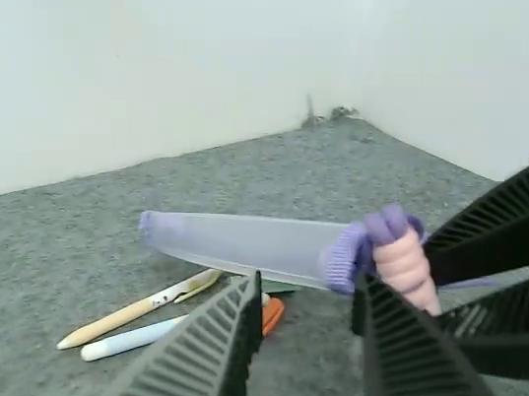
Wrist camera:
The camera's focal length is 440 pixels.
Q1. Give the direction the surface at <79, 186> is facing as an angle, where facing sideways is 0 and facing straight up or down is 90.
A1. approximately 90°

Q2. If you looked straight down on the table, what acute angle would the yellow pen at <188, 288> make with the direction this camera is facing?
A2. approximately 45°

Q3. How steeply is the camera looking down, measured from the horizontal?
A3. approximately 30°

